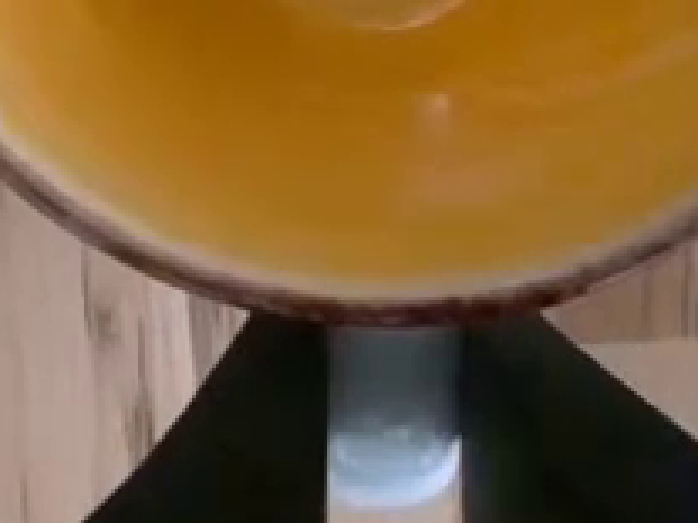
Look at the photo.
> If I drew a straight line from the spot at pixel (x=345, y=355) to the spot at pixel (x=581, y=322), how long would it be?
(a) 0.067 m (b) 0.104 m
b
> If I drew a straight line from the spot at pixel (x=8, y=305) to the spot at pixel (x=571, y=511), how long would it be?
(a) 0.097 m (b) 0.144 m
b
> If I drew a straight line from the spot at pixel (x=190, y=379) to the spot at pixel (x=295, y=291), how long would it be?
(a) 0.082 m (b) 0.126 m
b
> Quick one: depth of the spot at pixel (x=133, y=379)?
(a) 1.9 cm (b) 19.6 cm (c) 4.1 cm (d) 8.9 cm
b
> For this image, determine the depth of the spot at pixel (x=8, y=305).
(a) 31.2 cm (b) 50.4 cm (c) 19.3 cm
c
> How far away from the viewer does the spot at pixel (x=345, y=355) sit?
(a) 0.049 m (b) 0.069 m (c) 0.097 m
c
